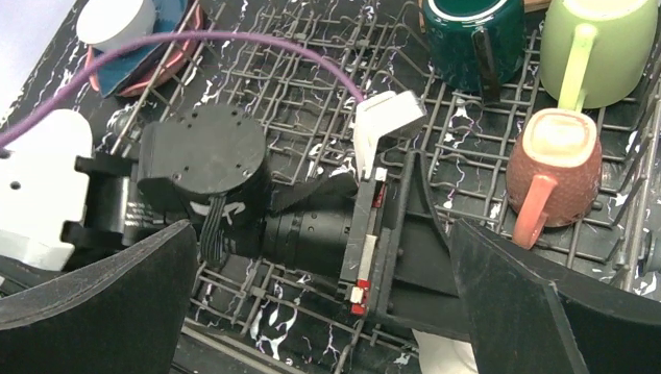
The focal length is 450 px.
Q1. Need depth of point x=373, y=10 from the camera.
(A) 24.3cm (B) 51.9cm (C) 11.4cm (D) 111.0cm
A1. (B)

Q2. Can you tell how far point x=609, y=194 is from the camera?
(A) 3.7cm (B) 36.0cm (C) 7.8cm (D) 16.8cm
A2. (B)

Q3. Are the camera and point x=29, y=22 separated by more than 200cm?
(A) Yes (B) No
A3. (B)

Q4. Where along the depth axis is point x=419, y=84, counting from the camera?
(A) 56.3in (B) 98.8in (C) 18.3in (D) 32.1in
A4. (C)

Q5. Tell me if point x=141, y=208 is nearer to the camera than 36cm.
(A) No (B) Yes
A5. (B)

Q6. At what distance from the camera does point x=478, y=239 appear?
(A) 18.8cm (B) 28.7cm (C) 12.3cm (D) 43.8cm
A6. (C)

